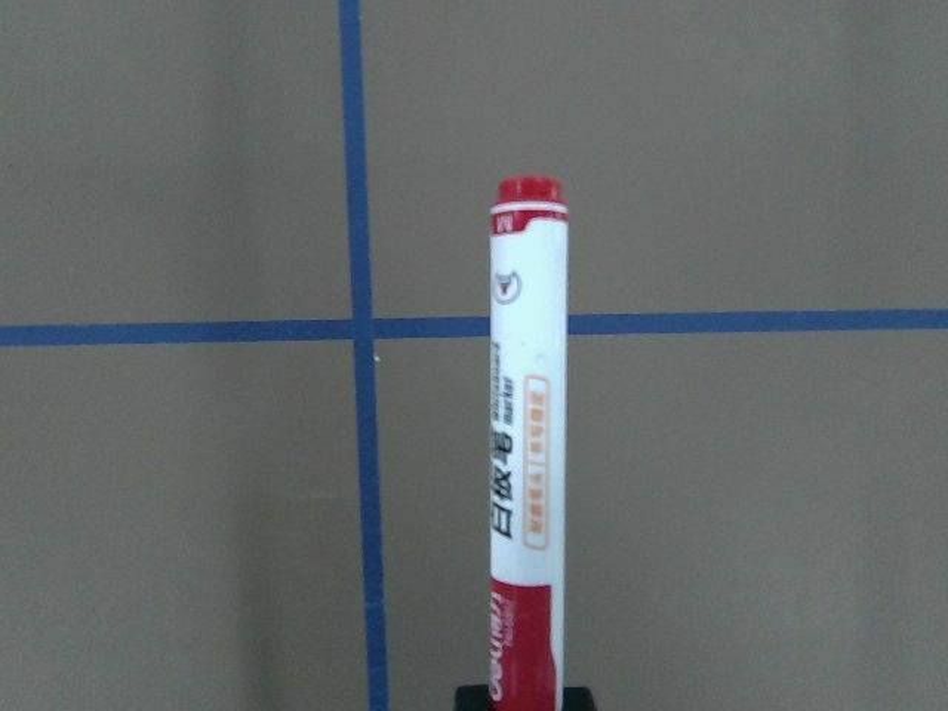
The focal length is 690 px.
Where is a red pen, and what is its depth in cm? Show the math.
Pixel: (526, 474)
Edges: (489, 443), (564, 443)
Span in pixels = 564 - 489 = 75 px
Actual span ≈ 1.4 cm
Depth = focal length · actual span / span in pixels = 690 · 1.4 / 75 = 12.9 cm
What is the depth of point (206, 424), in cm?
33.5
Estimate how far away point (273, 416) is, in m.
0.335
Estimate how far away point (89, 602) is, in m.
0.339
